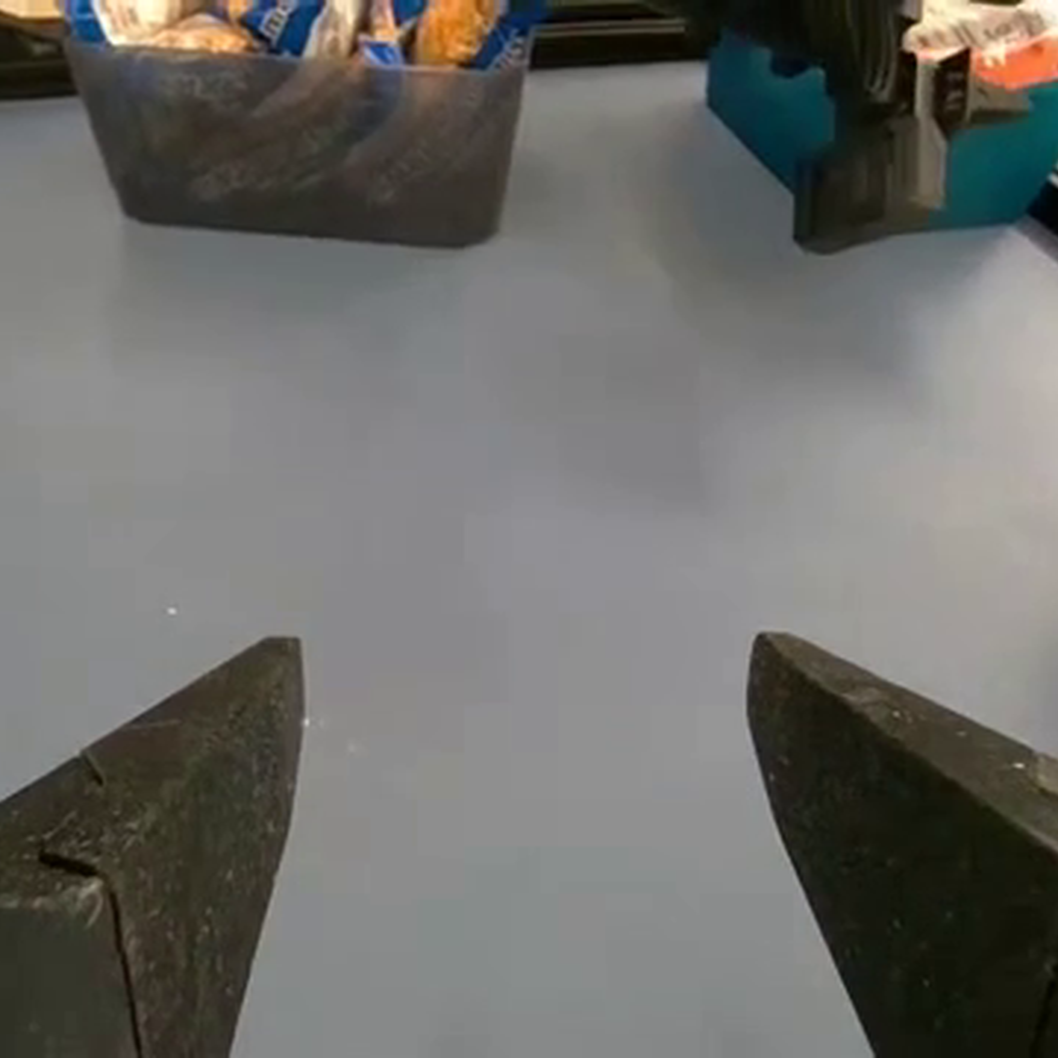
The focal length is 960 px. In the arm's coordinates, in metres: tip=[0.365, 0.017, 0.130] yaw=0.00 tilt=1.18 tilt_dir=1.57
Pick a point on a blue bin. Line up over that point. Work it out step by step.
Blue bin: at (983, 154)
Spot straight below the gripper: below the picture
Error right in the picture ≈ 0.230 m
Error up in the picture ≈ 0.365 m
Picture right, in the arm's axes = (cos(yaw), sin(yaw)) = (cos(0.00), sin(0.00)) = (1.000, 0.000)
Picture up, in the arm's axes = (-sin(yaw), cos(yaw)) = (0.000, 1.000)
Move = error right × picture right + error up × picture up = 0.230 × (1.000, 0.000) + 0.365 × (0.000, 1.000) = (0.230, 0.365) m
Goal = tip + move = (0.365, 0.017) + (0.230, 0.365) = (0.595, 0.382) m
Length of the move = √(0.230² + 0.365²) = 0.431 m
Lined up already (within 0.02 m)? 0.431 ≥ 0.02, so no
